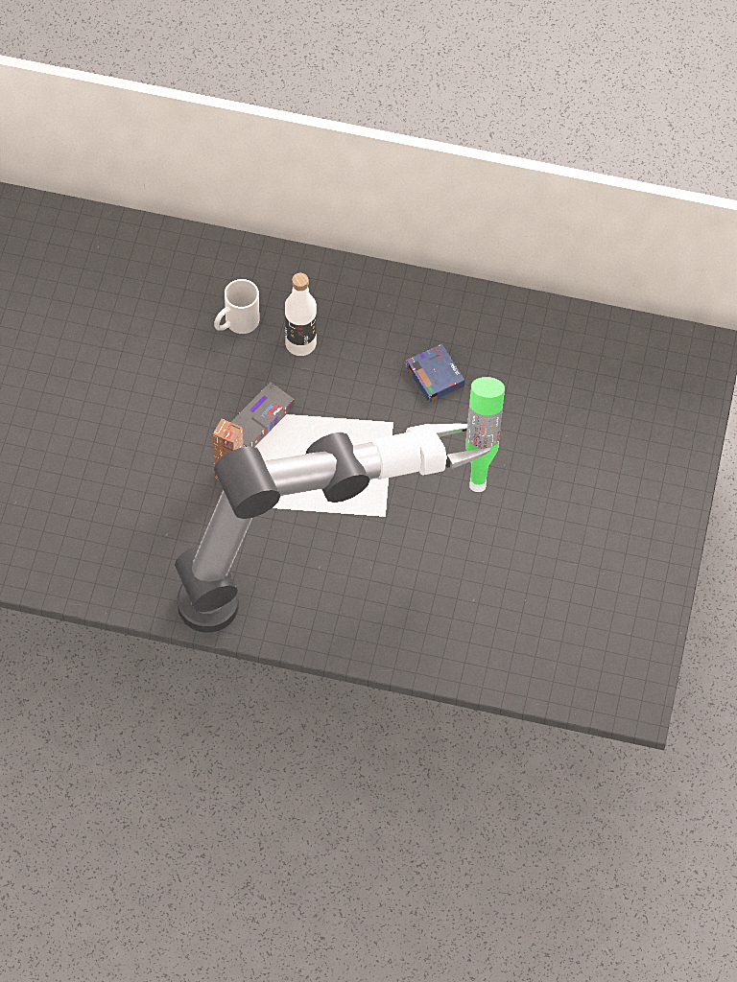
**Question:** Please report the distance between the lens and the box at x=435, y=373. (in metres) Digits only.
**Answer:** 5.43

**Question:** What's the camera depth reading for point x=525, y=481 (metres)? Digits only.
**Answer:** 5.35

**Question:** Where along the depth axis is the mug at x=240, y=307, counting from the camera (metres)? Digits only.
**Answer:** 5.41

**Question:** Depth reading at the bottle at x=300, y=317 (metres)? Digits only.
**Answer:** 5.35

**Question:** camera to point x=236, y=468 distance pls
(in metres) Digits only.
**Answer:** 4.83

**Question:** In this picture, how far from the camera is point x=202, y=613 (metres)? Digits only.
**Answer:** 5.17

